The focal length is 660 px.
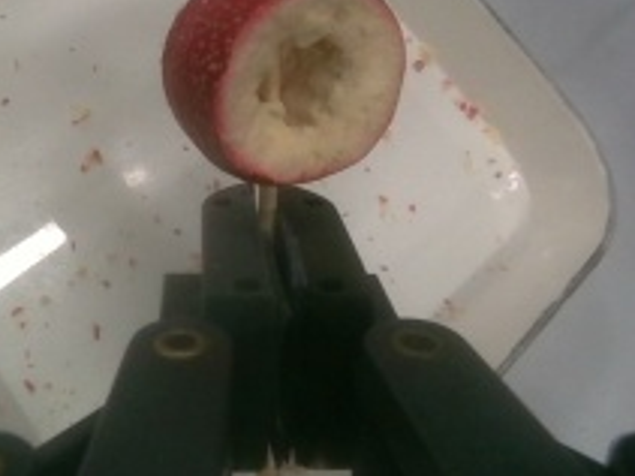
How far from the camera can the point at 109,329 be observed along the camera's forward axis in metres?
0.11

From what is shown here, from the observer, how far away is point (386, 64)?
0.263 feet

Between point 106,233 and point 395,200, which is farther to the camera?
point 395,200

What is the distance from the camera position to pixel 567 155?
172 millimetres

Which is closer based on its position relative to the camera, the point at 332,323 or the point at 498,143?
the point at 332,323

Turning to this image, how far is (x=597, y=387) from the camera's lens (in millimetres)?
167

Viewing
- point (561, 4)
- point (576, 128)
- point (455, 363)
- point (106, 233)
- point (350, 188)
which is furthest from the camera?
point (561, 4)

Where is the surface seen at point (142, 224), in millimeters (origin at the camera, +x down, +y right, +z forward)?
(-2, -33, 119)

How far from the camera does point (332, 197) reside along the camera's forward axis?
144mm

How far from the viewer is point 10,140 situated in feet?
0.37

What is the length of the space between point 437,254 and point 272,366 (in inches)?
3.30

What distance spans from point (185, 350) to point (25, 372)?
0.05m

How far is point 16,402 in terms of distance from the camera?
0.321ft

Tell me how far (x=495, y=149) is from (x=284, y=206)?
0.322 ft

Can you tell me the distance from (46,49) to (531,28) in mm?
152

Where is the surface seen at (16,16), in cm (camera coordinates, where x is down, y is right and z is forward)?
(-4.5, -6.0, 12.2)

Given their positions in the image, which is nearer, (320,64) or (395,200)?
(320,64)

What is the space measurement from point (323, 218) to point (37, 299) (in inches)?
2.02

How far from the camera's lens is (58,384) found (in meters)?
0.10

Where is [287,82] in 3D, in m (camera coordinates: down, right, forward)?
(-0.019, -0.004, 0.079)

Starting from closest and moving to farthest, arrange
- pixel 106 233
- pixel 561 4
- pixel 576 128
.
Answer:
pixel 106 233 → pixel 576 128 → pixel 561 4

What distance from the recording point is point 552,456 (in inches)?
2.26
